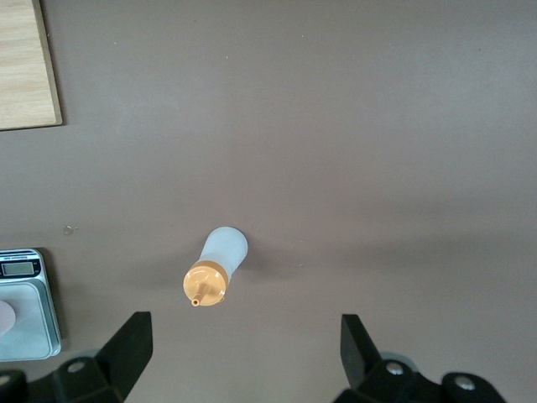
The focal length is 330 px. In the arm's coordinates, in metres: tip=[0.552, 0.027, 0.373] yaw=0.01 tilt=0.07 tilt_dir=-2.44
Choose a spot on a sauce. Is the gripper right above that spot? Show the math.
Sauce: at (216, 267)
Going straight down, the gripper lands at: (273, 202)
Gap right in the picture ≈ -0.066 m
Gap up in the picture ≈ -0.058 m
Picture right, in the arm's axes = (cos(yaw), sin(yaw)) = (cos(0.01), sin(0.01)) = (1.000, 0.010)
Picture up, in the arm's axes = (-sin(yaw), cos(yaw)) = (-0.010, 1.000)
Move = gap right * picture right + gap up * picture up = -0.066 * (1.000, 0.010) + (-0.058) * (-0.010, 1.000) = (-0.065, -0.059) m
Target = tip + move = (0.552, 0.027) + (-0.065, -0.059) = (0.487, -0.032) m
Distance to move = sqrt((-0.065)^2 + (-0.059)^2) = 0.088 m
Lined up (within 0.02 m)? 0.088 >= 0.02, so no
